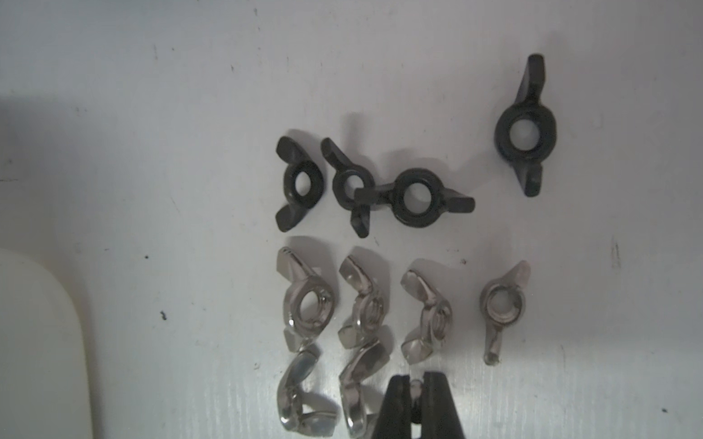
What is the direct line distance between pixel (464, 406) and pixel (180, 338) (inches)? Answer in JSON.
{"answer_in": 4.7}
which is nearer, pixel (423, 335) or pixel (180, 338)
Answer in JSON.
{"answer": "pixel (423, 335)"}
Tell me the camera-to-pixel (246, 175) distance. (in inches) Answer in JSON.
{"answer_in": 5.0}
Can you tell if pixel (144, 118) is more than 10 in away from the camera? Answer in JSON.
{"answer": false}
